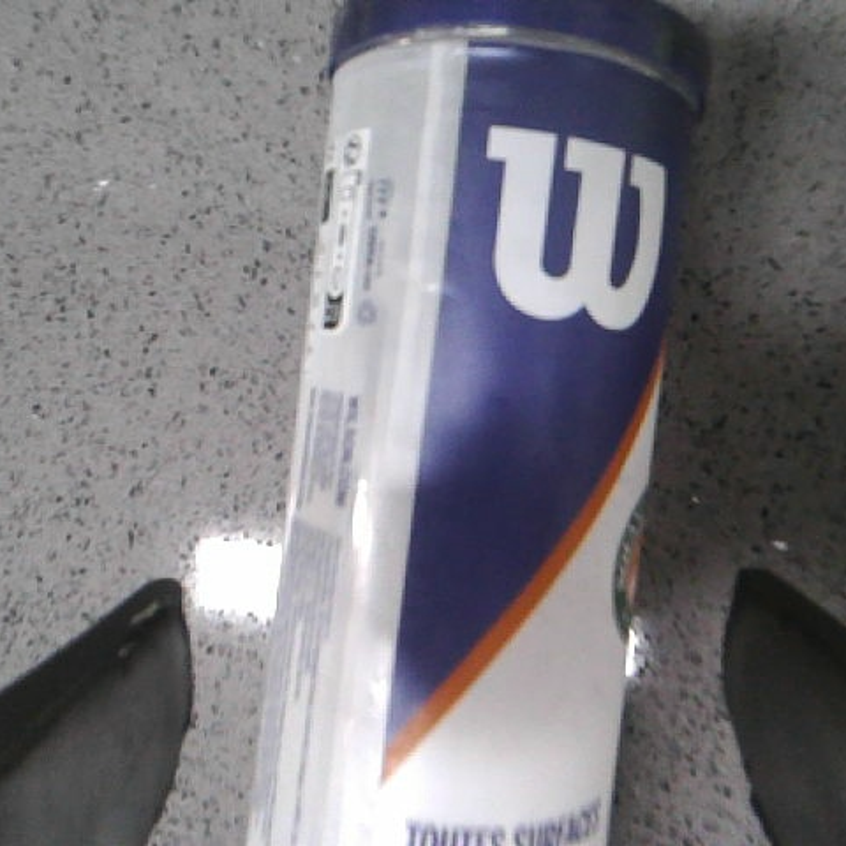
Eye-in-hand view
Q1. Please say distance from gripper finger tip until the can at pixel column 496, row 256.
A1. About 2.6 in

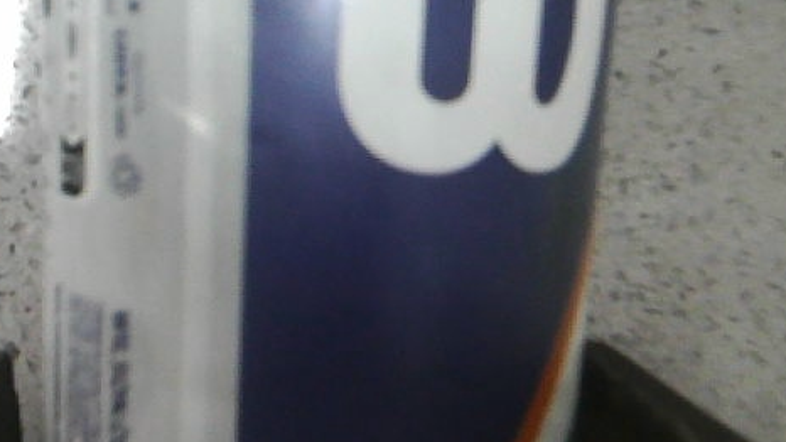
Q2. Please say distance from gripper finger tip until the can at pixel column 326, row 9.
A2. About 2.5 in

